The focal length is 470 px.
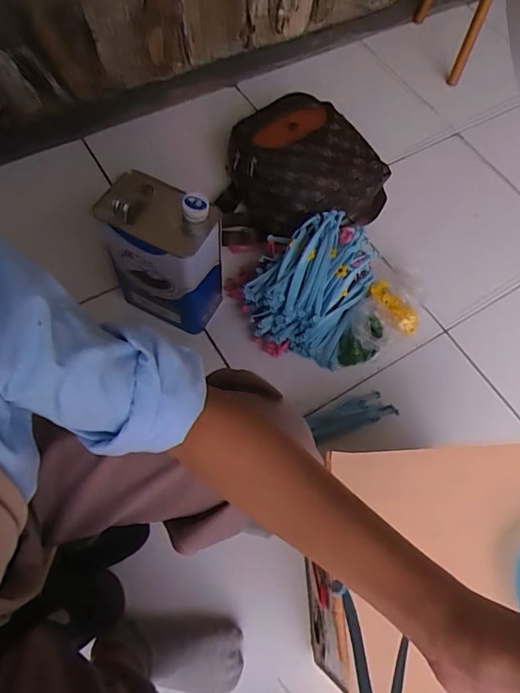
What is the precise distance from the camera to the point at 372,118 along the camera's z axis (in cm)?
116.6

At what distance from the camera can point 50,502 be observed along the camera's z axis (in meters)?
0.452

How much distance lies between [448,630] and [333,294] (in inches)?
25.00

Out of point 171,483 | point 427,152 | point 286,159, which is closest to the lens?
point 171,483

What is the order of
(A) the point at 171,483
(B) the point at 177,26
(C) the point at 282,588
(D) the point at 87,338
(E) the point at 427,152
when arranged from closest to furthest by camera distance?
(D) the point at 87,338, (A) the point at 171,483, (C) the point at 282,588, (B) the point at 177,26, (E) the point at 427,152

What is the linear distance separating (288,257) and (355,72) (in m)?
0.611

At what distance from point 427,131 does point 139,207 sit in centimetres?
86.5

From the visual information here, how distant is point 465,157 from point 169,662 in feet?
3.572

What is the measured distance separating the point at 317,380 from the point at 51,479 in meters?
0.507

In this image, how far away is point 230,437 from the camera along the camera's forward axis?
0.303 m

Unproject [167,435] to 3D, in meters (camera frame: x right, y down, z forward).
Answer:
(-0.060, 0.058, 0.303)

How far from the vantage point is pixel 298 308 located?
31.30 inches

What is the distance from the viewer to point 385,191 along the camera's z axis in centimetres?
95.2

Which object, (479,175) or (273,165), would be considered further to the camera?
(479,175)

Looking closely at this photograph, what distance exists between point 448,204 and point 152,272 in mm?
659

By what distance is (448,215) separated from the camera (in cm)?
98.3

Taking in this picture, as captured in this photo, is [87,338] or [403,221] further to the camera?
[403,221]

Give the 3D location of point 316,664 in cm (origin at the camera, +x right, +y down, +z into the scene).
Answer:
(7.7, 43.7, 64.0)

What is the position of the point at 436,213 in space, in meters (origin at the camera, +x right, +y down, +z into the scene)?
(0.374, -0.282, 0.985)

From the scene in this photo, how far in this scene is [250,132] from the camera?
0.912m

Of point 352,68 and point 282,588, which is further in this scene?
point 352,68

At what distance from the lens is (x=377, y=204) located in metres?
0.931

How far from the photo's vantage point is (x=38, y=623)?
44.4cm
